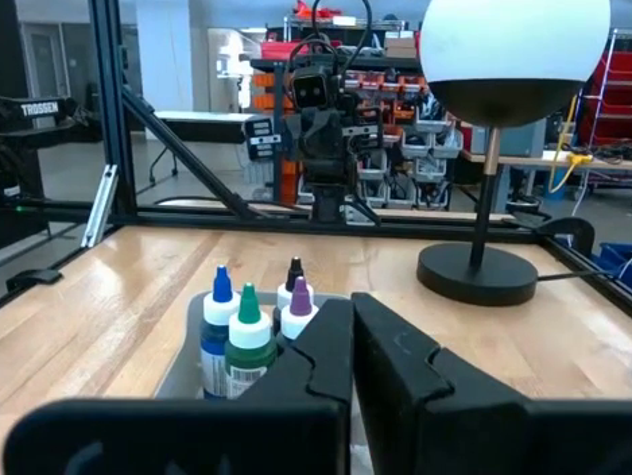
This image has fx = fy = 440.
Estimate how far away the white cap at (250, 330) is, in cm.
28.3
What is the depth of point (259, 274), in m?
0.592
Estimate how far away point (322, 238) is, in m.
0.733
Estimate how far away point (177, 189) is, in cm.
367.7
